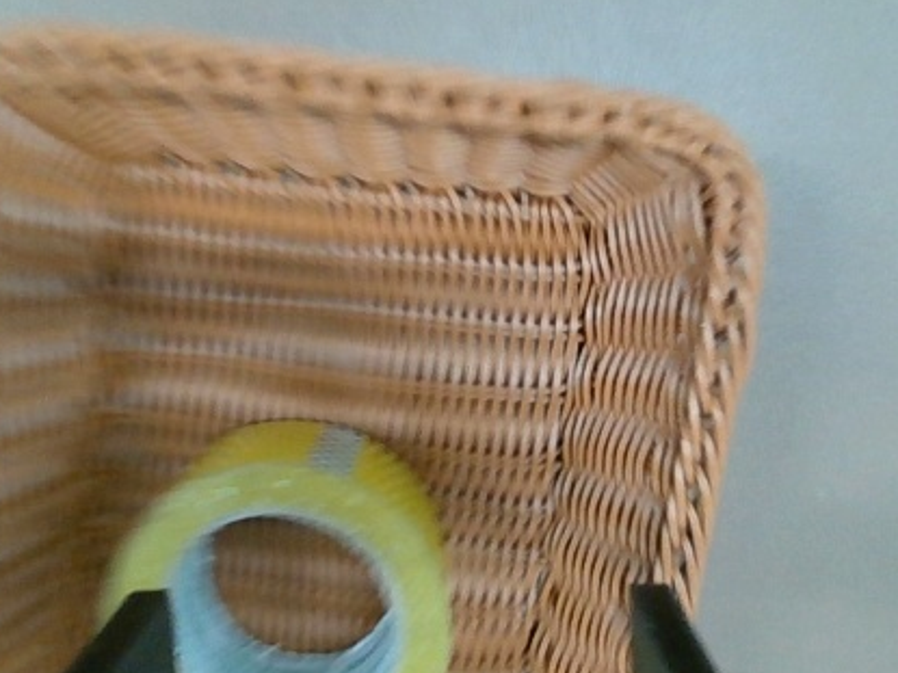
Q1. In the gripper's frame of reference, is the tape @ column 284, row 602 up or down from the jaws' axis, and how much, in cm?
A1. Down 6.8 centimetres.

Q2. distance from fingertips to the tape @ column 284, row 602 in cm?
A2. Approx. 16.2 centimetres.

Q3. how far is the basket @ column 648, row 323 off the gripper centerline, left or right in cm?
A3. Right 7.1 centimetres.

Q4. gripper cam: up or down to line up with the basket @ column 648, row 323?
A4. Up.

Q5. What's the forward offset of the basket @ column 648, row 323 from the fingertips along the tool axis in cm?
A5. Approx. 10.4 centimetres.

